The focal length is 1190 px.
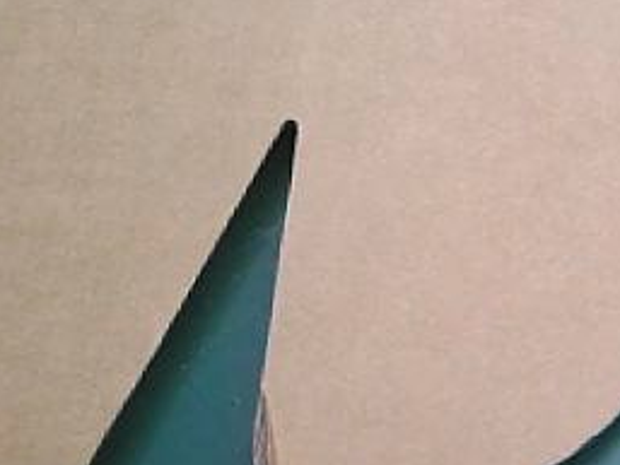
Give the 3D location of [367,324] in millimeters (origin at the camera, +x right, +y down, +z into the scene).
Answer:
(12, 19, 244)

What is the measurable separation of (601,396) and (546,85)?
0.240 ft

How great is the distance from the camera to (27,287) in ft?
0.86

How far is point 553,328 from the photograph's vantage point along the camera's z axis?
0.24 m

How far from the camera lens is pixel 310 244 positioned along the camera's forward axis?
0.25 m

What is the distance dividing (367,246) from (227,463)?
0.05 m

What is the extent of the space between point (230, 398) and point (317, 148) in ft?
0.19

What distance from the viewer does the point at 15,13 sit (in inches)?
11.56

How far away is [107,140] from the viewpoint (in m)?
0.28

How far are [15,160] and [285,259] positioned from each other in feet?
0.22

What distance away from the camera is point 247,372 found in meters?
0.24

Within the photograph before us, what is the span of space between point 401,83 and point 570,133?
0.04m

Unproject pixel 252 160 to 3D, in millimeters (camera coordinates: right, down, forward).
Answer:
(-13, -16, 265)

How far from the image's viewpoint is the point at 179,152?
0.889 ft

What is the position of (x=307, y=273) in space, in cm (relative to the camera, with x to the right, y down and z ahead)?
(0.0, 0.9, 25.1)

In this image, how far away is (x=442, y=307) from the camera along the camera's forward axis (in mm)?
243

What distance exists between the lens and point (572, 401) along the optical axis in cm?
22.8

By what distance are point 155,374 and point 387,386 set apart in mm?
48
